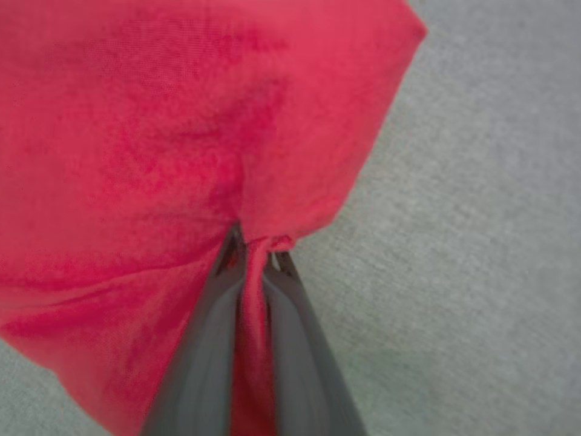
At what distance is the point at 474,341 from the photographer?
0.420 feet

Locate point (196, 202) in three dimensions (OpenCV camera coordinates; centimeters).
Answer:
(-3.8, -0.6, 11.5)

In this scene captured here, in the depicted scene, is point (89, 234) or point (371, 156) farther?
point (371, 156)

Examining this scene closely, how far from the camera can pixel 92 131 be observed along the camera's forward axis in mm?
115

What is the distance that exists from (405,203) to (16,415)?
18.8 cm

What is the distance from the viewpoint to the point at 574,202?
0.145 meters

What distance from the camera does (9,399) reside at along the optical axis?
0.107 meters

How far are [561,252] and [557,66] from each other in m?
0.098

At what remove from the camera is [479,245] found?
0.135 metres

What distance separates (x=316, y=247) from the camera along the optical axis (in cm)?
12.5

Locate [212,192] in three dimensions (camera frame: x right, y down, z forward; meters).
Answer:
(-0.031, -0.010, 0.114)

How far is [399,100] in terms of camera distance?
142 millimetres

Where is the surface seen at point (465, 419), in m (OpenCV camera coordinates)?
(0.070, 0.081, 0.124)

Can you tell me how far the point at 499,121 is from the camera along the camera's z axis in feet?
0.484

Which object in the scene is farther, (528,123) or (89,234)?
(528,123)

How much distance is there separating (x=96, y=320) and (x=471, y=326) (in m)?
0.152

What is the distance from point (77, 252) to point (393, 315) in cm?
13.3

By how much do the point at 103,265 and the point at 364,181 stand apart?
11.6 centimetres

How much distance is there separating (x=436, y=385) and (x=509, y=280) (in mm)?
54

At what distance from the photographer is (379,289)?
0.414 feet
